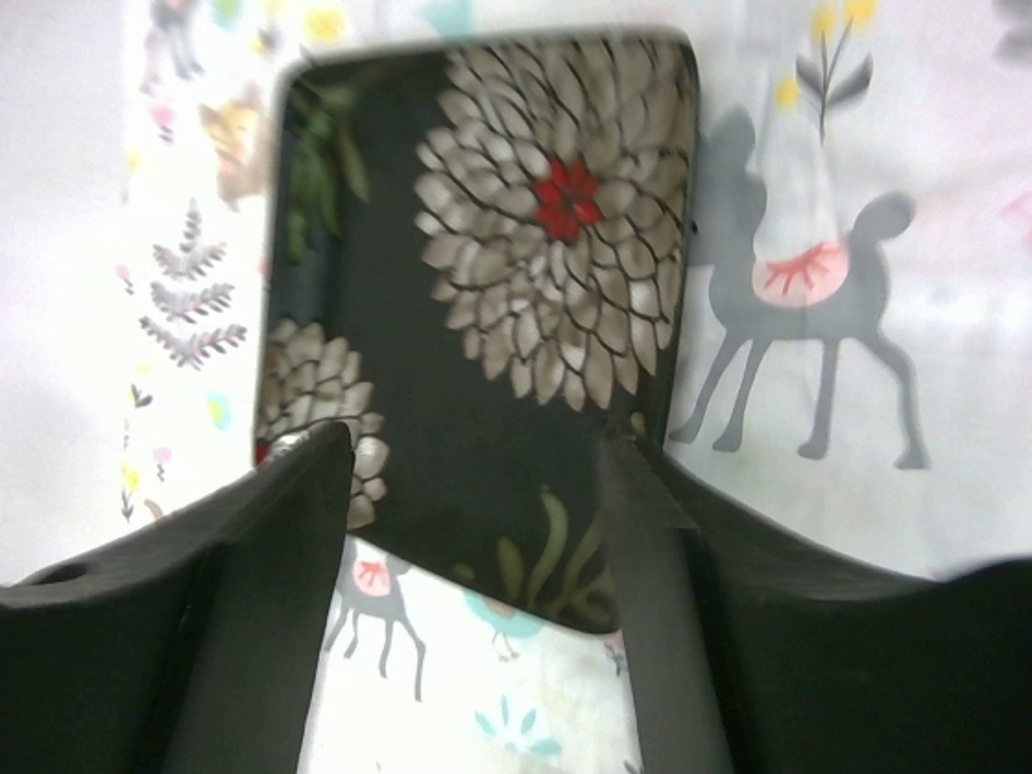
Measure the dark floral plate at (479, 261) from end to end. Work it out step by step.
Physical span ≈ 19.3 cm
Opposite edges: (451, 578), (496, 39)
Span in pixels = √((496 - 451)² + (578 - 39)²) = 541 px
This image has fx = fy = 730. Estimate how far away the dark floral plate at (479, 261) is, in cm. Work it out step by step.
Depth = focal length · physical span / span in pixels = 730 · 19.3 / 541 = 26.0 cm
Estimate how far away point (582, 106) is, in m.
0.24
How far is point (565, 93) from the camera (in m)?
0.24
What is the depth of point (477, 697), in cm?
29.0
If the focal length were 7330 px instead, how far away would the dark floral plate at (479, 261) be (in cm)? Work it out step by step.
Depth = focal length · physical span / span in pixels = 7330 · 19.3 / 541 = 261.5 cm
